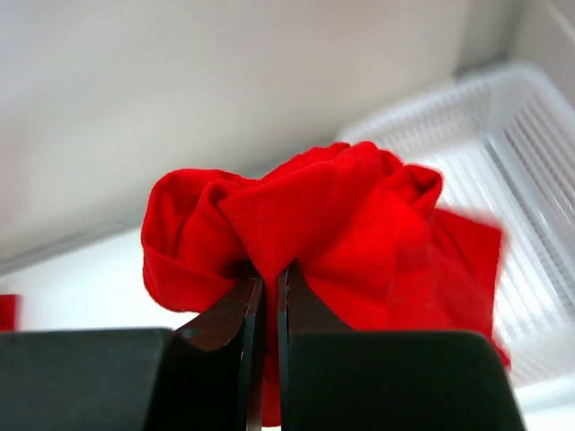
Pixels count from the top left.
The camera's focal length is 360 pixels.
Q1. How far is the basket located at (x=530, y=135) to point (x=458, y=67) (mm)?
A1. 133 millimeters

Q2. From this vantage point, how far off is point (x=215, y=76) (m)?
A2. 0.413 meters

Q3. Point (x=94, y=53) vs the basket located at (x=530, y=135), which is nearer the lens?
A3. Point (x=94, y=53)

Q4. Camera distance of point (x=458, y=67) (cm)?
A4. 49.0 centimeters

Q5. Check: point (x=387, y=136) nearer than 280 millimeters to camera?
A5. No

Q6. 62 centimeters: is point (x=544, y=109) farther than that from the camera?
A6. No

